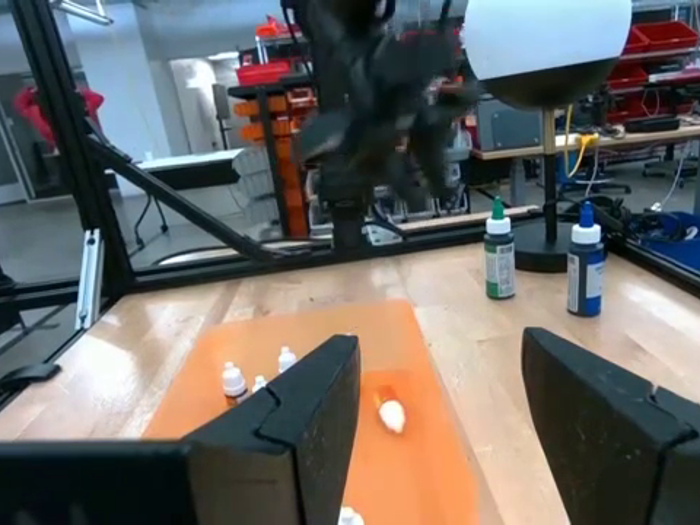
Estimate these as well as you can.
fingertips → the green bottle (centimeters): 45
